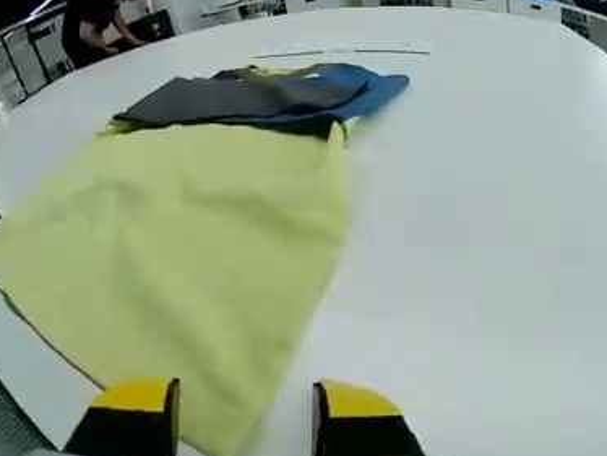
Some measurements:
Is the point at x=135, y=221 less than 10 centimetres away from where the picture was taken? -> No
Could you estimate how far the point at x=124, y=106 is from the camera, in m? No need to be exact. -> Its depth is about 0.49 metres.
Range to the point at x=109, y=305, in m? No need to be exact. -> 0.17 metres, roughly.
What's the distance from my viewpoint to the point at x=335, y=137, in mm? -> I'd say 249 millimetres.
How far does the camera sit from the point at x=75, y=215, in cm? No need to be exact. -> Somewhere near 25 centimetres.
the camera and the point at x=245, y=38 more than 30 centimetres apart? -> Yes
